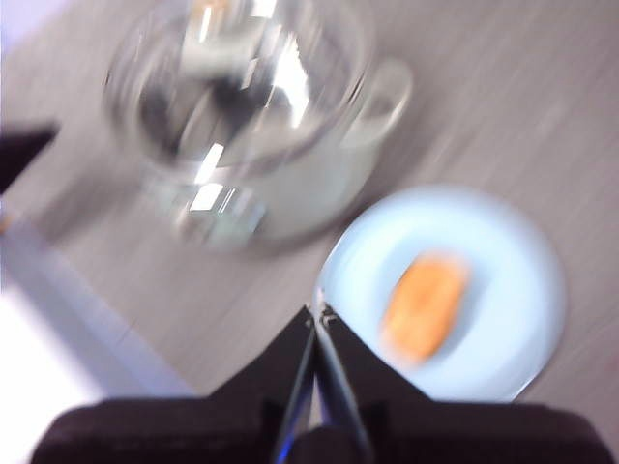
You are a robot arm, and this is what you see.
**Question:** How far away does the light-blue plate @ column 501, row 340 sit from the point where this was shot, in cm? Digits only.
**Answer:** 37.2

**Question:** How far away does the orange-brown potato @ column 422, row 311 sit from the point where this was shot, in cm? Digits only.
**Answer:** 34.4

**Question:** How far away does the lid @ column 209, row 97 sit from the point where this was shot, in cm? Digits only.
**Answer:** 47.9

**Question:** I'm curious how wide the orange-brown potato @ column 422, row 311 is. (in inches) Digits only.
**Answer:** 2.0

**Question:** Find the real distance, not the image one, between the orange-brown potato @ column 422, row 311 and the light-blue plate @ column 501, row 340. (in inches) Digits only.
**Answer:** 3.3

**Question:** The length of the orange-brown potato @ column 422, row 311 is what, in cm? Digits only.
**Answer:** 9.0

